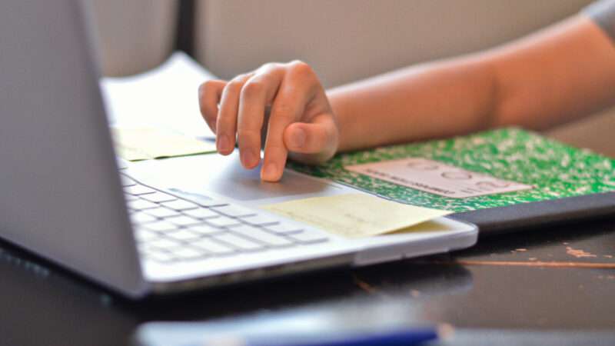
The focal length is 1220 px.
Compute the real length of the laptop trackpad at pixel (x=227, y=178). Report lengths in cm.
=> approximately 13.2 centimeters
Work out how far the laptop trackpad at pixel (x=227, y=178) is from the camera's viewpoint. Report lengths in cm.
=> approximately 79.3 centimeters
